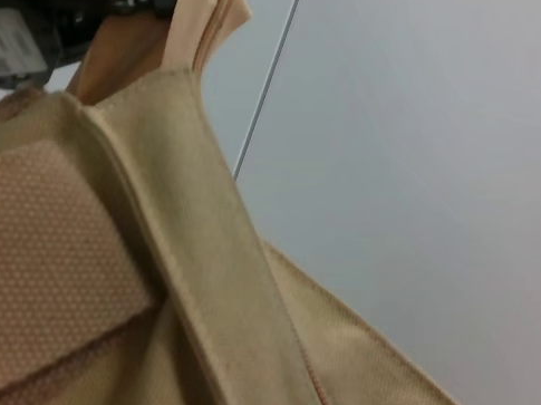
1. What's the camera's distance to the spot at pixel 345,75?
Approximately 0.478m.
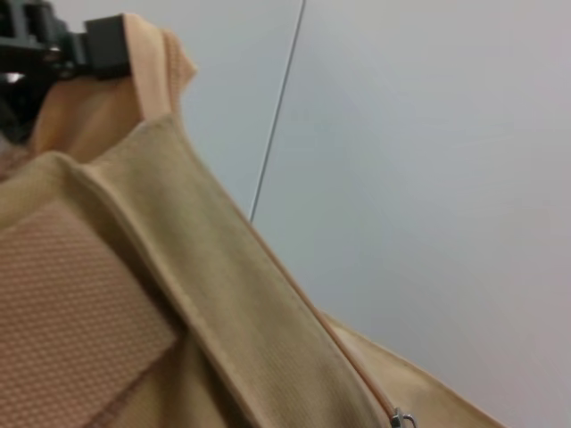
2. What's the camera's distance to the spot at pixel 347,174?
Approximately 0.453m.
